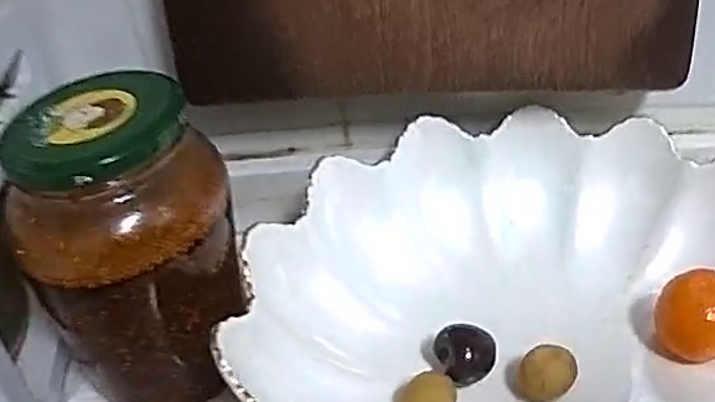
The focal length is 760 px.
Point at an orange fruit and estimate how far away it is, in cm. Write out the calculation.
Location: (697, 315)
Opposite edges: (700, 268), (700, 364)
Size in the image = 364 - 268 = 96 px
Physical size ~ 4.5 cm
Distance = focal length * physical size / size in the image = 760 * 4.5 / 96 = 35.6 cm
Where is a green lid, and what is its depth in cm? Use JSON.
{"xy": [98, 130], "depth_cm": 27.9}
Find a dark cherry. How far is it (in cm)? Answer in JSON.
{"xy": [465, 355], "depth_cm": 33.8}
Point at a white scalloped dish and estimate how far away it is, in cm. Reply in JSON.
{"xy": [545, 197], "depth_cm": 42.0}
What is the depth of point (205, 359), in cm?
33.4
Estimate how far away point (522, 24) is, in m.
0.361
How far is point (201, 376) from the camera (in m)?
0.339
